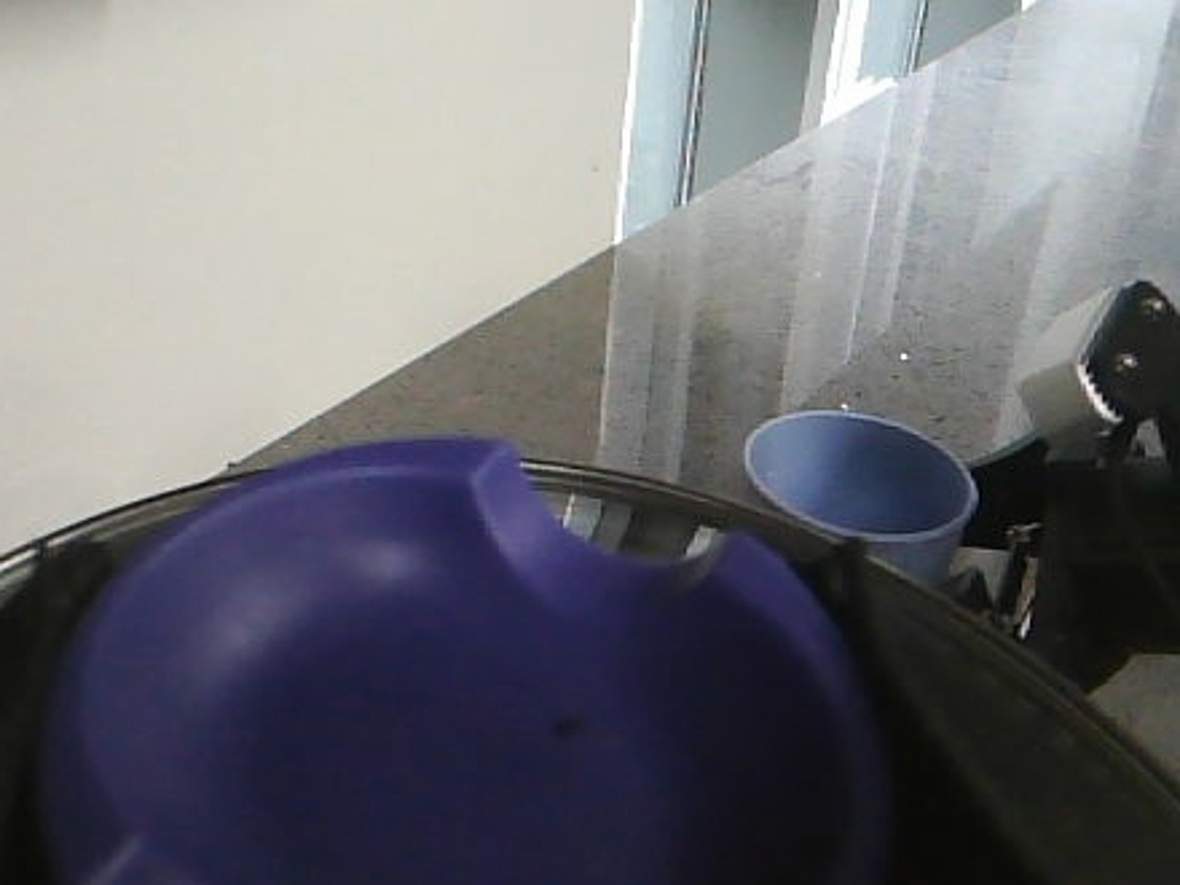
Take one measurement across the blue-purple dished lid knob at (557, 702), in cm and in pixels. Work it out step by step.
Real span ≈ 5.0 cm
Edges: (52, 702), (864, 702)
Apparent span = 864 − 52 = 812 px
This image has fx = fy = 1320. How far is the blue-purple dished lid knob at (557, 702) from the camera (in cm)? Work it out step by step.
Distance = focal length × real span ÷ apparent span = 1320 × 5.0 ÷ 812 = 8.1 cm
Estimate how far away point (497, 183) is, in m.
0.786
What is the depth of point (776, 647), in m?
0.086
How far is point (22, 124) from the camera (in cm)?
50.5
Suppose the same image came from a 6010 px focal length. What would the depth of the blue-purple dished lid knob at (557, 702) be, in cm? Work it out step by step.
Distance = focal length × real span ÷ apparent span = 6010 × 5.0 ÷ 812 = 37.0 cm
